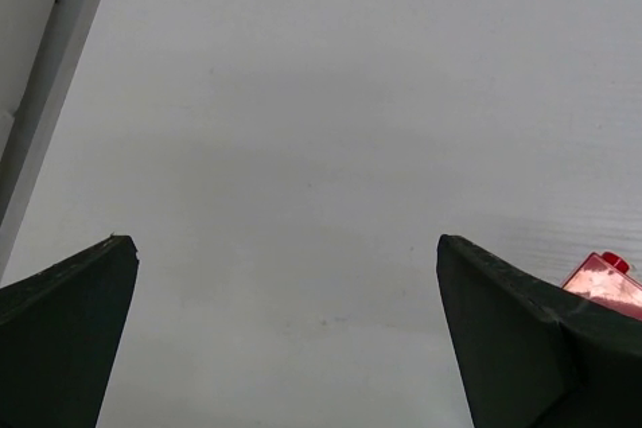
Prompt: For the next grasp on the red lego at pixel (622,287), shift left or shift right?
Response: right

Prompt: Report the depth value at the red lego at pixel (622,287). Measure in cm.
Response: 16.8 cm

